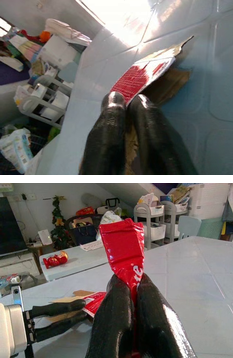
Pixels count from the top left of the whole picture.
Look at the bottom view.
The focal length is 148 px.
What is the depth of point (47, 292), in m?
0.358
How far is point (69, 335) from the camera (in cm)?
23.4
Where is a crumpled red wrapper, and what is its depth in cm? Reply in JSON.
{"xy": [124, 252], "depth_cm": 8.8}
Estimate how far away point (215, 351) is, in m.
0.193
